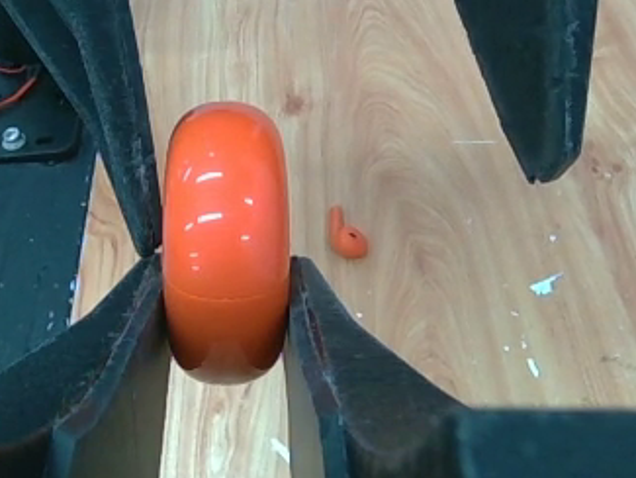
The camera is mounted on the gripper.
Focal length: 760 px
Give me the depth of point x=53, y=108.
About 44.4 cm.

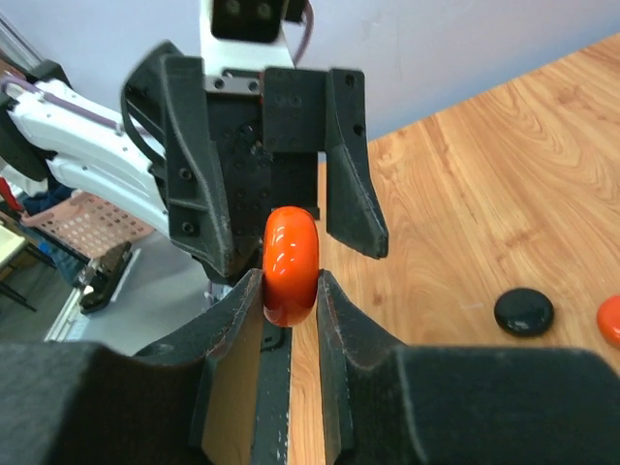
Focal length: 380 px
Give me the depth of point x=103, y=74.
About 63.6 cm.

